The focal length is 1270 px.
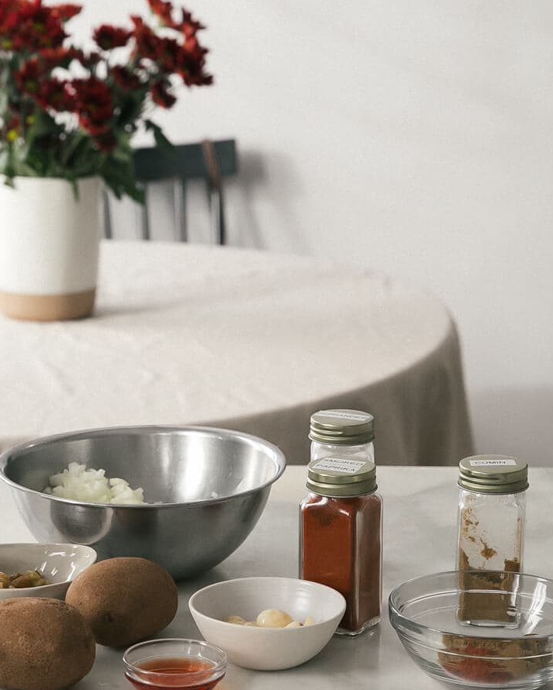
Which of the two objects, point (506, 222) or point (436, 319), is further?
point (506, 222)

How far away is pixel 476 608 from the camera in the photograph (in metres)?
0.94

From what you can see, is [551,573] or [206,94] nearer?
[551,573]

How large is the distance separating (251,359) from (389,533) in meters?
0.86

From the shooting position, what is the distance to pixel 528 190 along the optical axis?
3753 millimetres

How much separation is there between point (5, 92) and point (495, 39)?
6.78ft

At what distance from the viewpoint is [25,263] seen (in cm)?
212

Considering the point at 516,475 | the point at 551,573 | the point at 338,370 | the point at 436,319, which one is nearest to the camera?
the point at 516,475

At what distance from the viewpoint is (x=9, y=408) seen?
1744mm

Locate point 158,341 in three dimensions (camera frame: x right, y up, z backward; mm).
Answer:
(-195, 6, -2102)

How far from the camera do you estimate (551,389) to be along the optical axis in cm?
388

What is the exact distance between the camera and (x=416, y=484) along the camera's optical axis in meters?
1.32

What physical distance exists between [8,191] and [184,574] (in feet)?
3.86

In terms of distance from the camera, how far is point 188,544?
3.25 feet

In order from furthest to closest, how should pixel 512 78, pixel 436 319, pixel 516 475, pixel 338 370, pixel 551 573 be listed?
pixel 512 78 → pixel 436 319 → pixel 338 370 → pixel 551 573 → pixel 516 475

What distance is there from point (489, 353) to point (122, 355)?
2.05 m

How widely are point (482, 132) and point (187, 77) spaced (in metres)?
1.92

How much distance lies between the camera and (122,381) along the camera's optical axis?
1.88m

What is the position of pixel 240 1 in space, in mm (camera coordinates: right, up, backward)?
(-103, 977, -3694)

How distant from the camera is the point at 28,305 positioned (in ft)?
7.10

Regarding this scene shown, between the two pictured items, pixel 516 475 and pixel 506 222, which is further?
pixel 506 222

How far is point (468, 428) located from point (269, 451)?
4.32ft

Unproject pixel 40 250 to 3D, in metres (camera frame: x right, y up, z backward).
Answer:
(-0.39, 0.15, -2.10)
